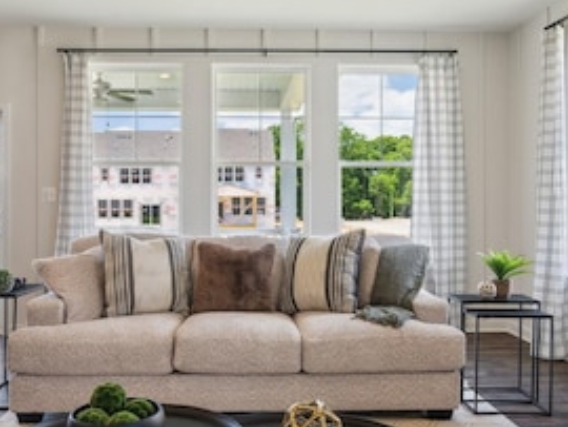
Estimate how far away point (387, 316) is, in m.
3.19
